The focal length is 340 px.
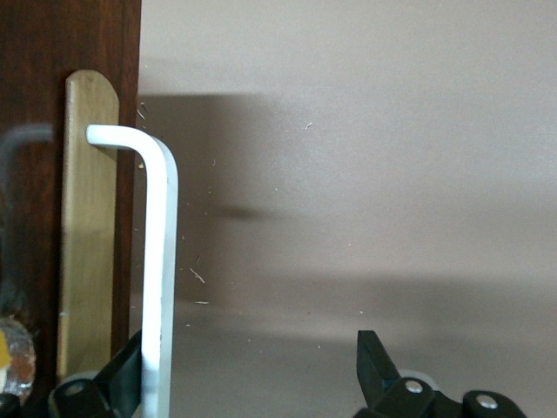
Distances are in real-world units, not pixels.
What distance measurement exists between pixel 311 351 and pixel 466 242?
14.5 cm

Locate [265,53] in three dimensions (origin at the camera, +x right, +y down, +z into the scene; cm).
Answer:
(-1.3, -12.6, 26.6)

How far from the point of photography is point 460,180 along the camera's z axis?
249mm

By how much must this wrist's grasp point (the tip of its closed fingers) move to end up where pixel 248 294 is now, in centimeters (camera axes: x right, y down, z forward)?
(-1.6, 0.4, 11.0)

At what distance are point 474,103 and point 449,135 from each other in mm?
29

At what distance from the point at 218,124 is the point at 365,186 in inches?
5.01

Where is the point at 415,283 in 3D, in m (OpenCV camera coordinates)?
(0.102, 0.054, 0.256)

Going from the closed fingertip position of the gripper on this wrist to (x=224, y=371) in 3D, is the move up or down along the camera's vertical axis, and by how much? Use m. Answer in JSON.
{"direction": "down", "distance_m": 0.069}

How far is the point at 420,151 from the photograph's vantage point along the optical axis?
0.827ft

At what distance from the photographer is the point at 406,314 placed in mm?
258

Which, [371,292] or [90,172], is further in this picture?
[371,292]

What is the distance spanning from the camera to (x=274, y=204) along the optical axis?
26.9 cm

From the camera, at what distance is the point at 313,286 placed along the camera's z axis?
26.7 cm

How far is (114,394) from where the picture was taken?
0.113m

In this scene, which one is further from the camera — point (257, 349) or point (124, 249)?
point (257, 349)

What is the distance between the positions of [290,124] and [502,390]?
0.841 feet

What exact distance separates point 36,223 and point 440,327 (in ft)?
0.859

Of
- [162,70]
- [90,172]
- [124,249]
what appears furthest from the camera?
[162,70]

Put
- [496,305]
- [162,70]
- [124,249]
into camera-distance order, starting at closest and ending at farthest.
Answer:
[124,249] → [496,305] → [162,70]

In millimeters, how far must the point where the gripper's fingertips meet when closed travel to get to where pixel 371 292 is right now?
125

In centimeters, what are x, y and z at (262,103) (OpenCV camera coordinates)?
(-1.5, -8.7, 26.7)

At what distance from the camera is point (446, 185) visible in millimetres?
250

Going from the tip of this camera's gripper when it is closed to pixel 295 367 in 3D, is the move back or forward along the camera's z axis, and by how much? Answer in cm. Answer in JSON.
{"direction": "forward", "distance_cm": 10.6}

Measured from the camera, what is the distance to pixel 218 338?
0.279 metres

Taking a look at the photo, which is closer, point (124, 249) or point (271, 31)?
point (124, 249)

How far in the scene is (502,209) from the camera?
9.65 inches

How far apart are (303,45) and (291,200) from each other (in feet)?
0.398
